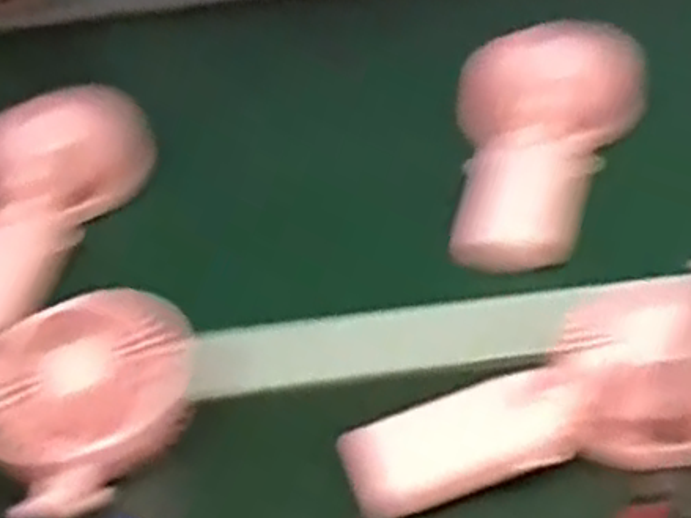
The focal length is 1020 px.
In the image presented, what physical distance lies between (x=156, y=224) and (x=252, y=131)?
0.095 meters

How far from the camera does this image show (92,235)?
1.999ft

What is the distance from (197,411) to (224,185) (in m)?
0.208

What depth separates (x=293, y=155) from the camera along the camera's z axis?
0.688 metres

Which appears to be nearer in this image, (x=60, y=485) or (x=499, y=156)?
(x=60, y=485)

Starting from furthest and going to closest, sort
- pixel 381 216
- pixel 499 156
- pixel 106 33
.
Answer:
1. pixel 106 33
2. pixel 381 216
3. pixel 499 156

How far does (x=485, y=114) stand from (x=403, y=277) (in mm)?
170

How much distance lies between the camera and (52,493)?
1.497ft

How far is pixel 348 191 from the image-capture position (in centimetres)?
71.4

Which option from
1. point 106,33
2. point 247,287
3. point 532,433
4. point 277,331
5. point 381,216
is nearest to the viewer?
point 532,433

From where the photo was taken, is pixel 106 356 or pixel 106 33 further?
pixel 106 33

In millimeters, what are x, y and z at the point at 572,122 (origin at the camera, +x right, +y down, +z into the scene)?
(133, -80, 598)

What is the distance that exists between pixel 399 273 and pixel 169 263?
0.610ft

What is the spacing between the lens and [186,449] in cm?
46.9

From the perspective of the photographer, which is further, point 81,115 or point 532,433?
point 81,115

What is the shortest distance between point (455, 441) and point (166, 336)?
5.78 inches

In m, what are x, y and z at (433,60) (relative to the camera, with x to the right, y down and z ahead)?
(0.072, -0.162, 0.836)

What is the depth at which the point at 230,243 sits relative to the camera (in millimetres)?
654

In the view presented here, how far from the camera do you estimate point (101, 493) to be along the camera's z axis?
0.458m

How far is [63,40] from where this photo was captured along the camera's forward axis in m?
0.843

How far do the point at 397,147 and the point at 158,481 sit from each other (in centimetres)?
36.1

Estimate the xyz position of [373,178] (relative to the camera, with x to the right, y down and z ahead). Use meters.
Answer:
(0.020, -0.057, 0.728)

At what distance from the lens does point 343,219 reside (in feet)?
2.336
